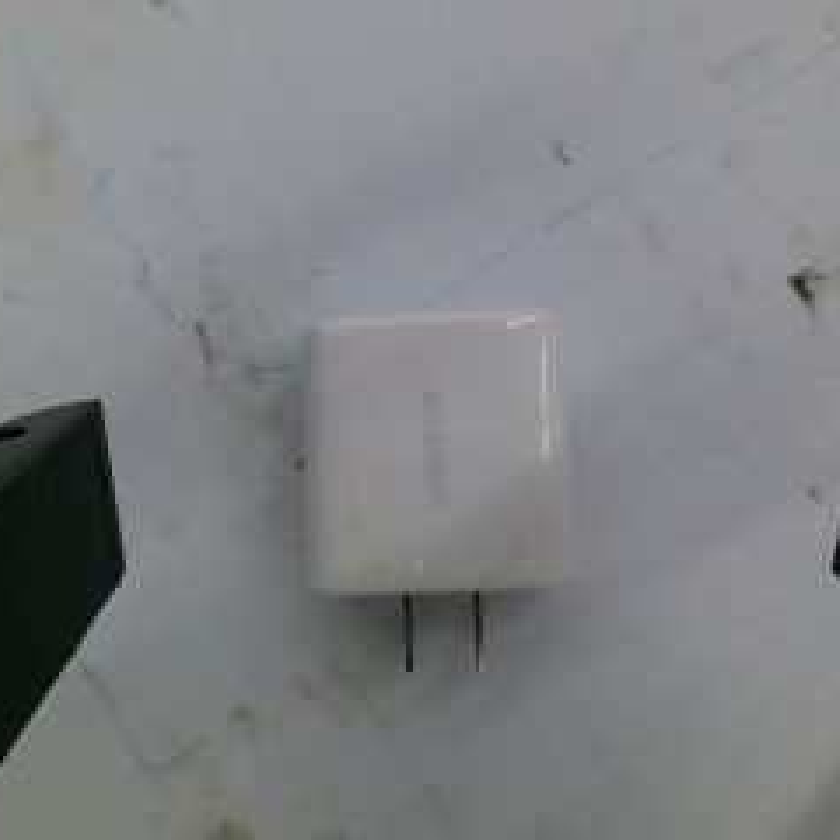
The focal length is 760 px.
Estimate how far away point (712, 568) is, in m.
0.153
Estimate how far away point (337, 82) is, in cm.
16.8
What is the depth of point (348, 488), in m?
0.131
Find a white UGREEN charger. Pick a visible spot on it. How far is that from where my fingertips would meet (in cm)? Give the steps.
Where the fingertips would meet: at (474, 470), depth ≈ 11.4 cm
White UGREEN charger: at (439, 428), depth ≈ 13.1 cm
Forward = object depth - fingertip depth = 13.1 - 11.4 = 1.7 cm
Right of the fingertips ≈ -0.5 cm
Down from the fingertips ≈ -0.6 cm
Total distance = sqrt(forward^2 + right^2 + down^2) = sqrt(1.7^2 + (-0.5)^2 + (-0.6)^2) = 1.9 cm
